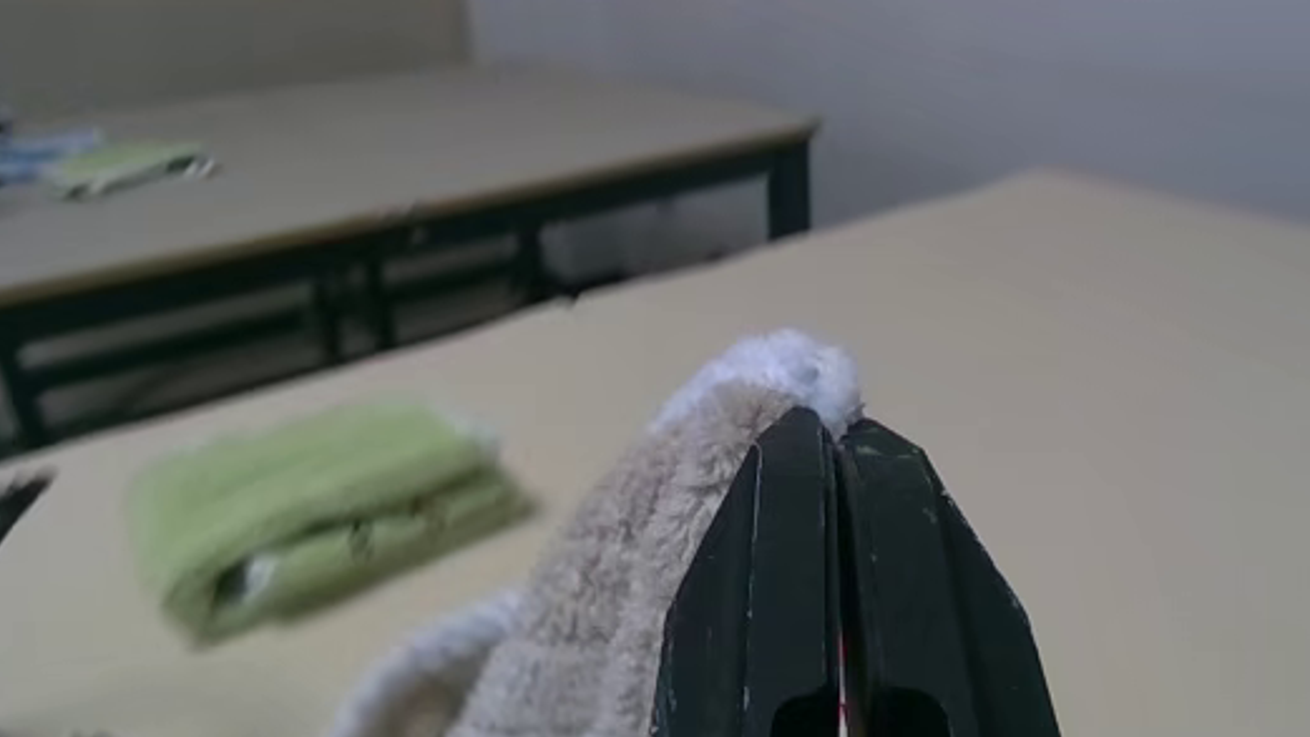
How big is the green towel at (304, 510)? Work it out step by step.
Real size: about 17.0 cm
Opposite edges: (139, 566), (494, 447)
Apparent size = sqrt((494 - 139)^2 + (566 - 447)^2) = 374 px
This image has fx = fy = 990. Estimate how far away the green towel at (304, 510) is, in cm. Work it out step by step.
Distance = focal length * real size / apparent size = 990 * 17.0 / 374 = 45.0 cm
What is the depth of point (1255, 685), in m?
0.398
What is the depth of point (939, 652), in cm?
8.7
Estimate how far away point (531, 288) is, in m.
1.833
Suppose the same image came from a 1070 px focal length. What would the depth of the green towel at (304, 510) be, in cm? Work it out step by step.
Distance = focal length * real size / apparent size = 1070 * 17.0 / 374 = 48.6 cm
